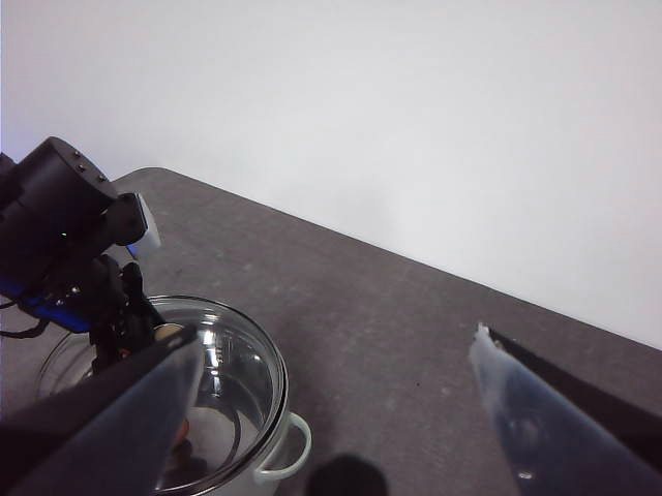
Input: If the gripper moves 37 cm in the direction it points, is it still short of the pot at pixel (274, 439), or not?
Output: No.
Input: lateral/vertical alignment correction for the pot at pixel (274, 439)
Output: Left: 6.2 cm, down: 26.8 cm.
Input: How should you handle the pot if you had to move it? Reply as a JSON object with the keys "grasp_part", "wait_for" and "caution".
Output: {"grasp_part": "the pale handle on its side", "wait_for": "the other robot arm to move clear of the pot", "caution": "keep it level so that nothing inside rolls or spills"}
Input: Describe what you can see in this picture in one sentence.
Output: A black robot arm reaches from the left into a shiny pot on a dark grey table, with a plain white wall behind and your own gripper's fingers at the lower edges.
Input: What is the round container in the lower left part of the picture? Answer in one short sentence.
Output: It is a shiny metal cooking pot with a pale handle.
